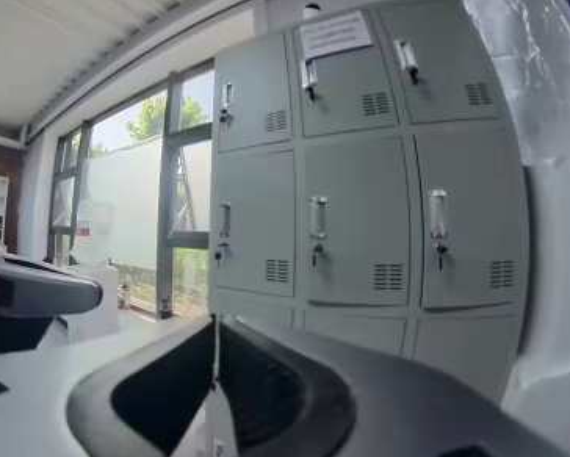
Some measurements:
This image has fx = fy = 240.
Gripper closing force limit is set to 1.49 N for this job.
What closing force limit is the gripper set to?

The closing force limit is 1.49 N.

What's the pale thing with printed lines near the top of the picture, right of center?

It's a paper sign stuck on a locker door.

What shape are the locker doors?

Upright rectangles

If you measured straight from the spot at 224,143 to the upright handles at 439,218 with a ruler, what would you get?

657 mm

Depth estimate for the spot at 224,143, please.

738 mm

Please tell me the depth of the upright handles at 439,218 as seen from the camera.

562 mm

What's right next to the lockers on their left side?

A window with dark frames

